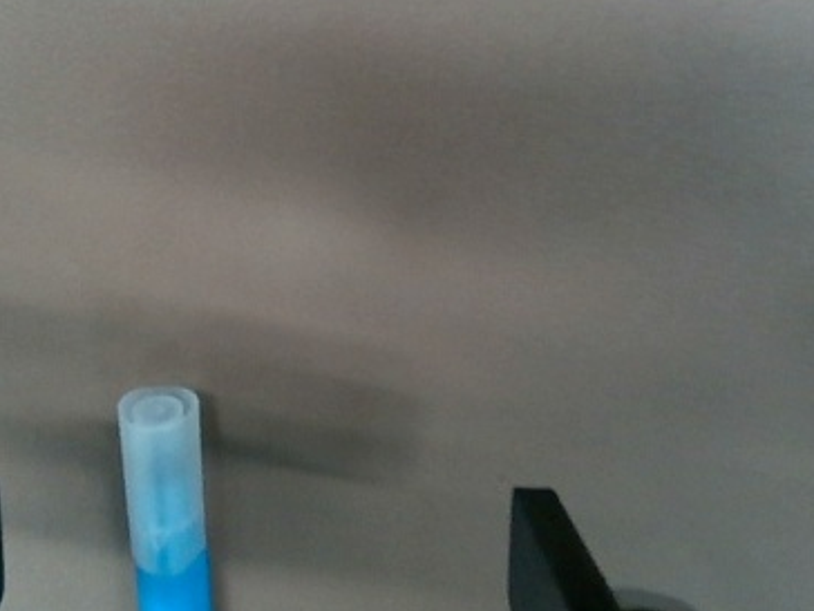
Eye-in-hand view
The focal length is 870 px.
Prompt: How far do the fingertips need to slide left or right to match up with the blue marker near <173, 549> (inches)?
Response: Probably 0.7 in left.

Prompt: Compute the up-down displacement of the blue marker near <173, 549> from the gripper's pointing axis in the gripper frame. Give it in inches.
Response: Offset is 0.5 in down.

